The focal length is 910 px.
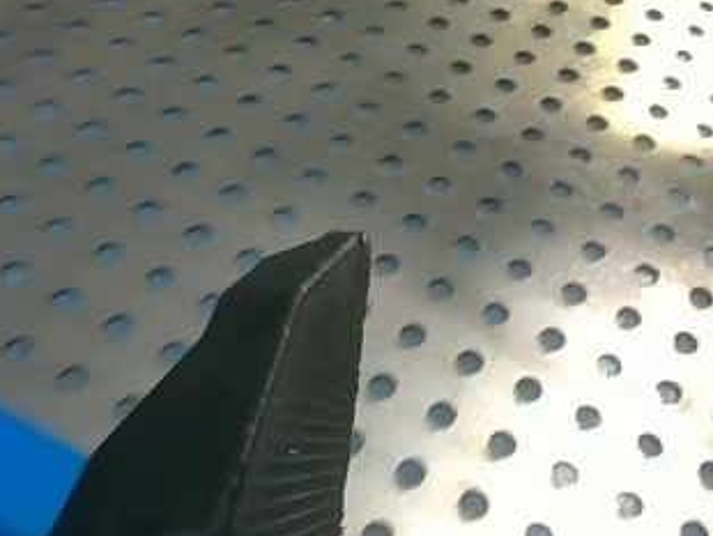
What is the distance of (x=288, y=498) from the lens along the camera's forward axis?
7.6cm

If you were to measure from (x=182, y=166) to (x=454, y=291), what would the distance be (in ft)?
0.261

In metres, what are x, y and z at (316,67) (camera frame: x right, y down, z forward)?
(-0.012, -0.059, 0.267)

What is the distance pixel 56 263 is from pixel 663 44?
0.621 ft

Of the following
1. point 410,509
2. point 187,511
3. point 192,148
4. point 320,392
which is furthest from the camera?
point 192,148

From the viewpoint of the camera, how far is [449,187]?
24.1 centimetres

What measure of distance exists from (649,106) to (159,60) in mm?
145

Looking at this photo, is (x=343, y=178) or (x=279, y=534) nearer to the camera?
(x=279, y=534)

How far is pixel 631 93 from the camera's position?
0.868 ft

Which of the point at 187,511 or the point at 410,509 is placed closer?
the point at 187,511

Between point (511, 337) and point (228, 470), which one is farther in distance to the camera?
point (511, 337)

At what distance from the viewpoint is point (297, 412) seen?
0.262 feet

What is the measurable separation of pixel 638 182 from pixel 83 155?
0.484 feet

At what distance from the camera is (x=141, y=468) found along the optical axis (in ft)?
0.227

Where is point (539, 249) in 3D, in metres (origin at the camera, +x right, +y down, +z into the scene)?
(0.046, -0.005, 0.228)

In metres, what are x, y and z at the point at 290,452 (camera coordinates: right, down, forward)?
(-0.005, 0.015, 0.077)

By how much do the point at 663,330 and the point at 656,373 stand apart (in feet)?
0.042

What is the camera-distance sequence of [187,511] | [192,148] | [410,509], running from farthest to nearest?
1. [192,148]
2. [410,509]
3. [187,511]

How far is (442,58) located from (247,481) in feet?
0.724

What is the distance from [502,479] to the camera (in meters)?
0.197

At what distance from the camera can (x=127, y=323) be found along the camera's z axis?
0.217 metres

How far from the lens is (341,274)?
0.318ft

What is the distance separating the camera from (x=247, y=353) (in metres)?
0.078
